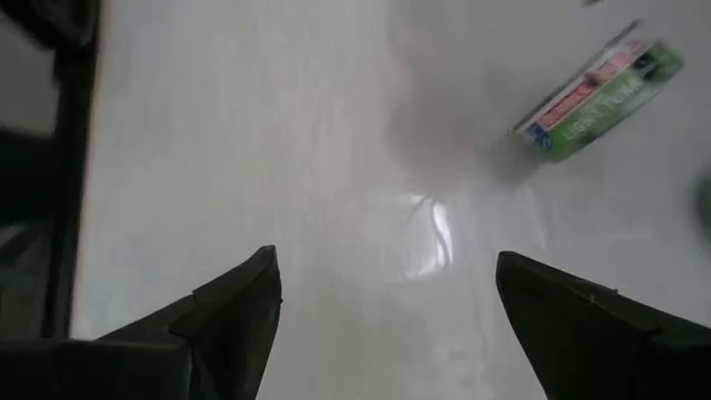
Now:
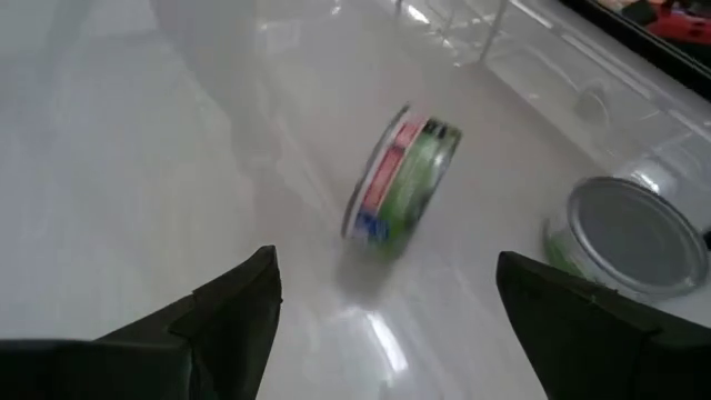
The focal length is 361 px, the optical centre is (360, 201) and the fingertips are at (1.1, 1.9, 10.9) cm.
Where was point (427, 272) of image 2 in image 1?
[580, 183]
